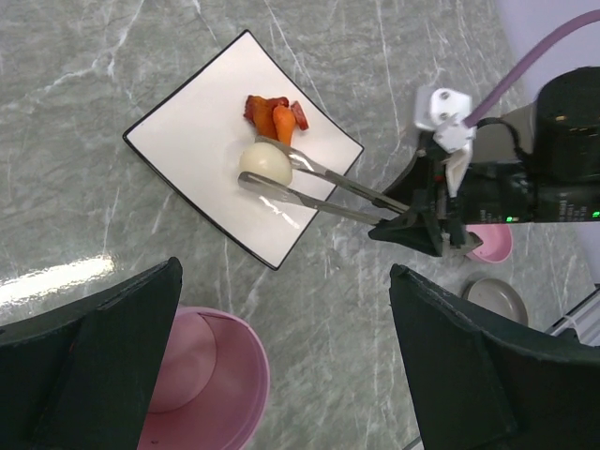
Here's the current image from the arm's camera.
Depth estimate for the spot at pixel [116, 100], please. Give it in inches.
About 15.4 in.
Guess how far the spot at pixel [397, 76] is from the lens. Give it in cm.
About 59.5 cm.
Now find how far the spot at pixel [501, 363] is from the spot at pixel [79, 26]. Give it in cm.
About 48.2 cm.
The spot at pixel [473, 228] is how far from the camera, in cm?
About 60.4 cm.
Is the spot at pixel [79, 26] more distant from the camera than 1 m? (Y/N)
N.
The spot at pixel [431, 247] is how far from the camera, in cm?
About 36.5 cm.
